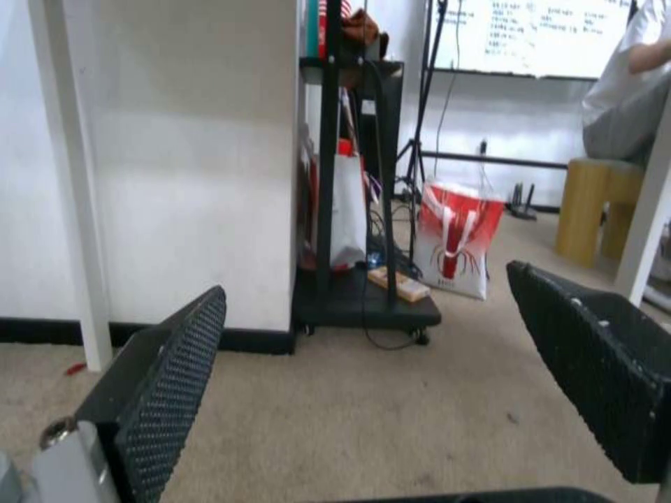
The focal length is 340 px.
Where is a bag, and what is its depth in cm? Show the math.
Position in the image: (460, 217)
Opposite edges: (417, 231), (489, 245)
Size in pixels = √((489 - 417)² + (245 - 231)²) = 73 px
True size ≈ 26.1 cm
Distance from the camera = focal length · true size / size in pixels = 340 · 26.1 / 73 = 121.6 cm
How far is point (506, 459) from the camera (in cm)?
64.4
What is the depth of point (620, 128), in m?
1.65
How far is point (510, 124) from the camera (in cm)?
284.1
